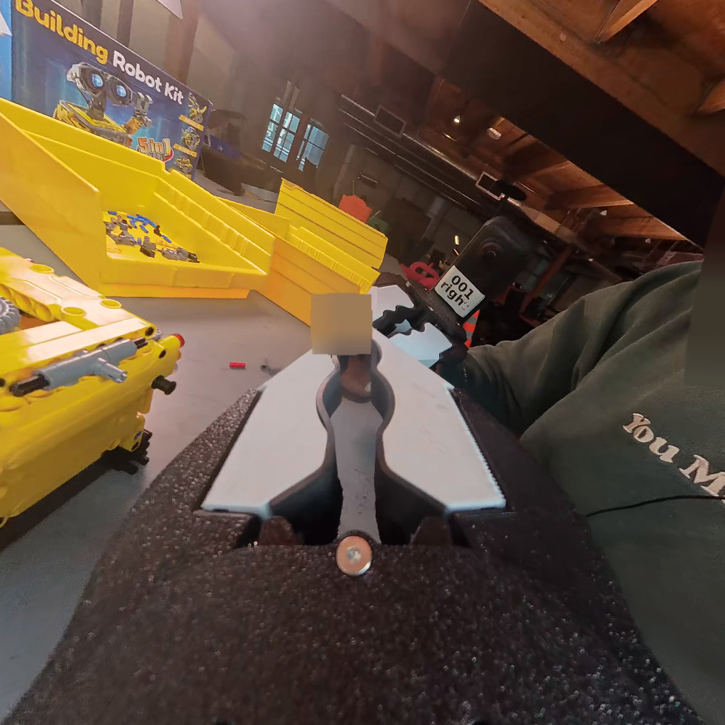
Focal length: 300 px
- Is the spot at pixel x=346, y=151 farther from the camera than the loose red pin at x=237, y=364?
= Yes.
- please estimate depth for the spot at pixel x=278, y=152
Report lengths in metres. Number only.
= 4.070
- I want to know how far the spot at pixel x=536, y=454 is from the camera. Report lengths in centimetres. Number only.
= 29.6
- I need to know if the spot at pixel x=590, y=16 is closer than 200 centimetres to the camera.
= No.
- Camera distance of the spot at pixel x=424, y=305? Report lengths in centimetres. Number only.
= 24.7
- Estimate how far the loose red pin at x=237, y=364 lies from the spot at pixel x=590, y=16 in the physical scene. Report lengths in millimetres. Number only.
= 4654
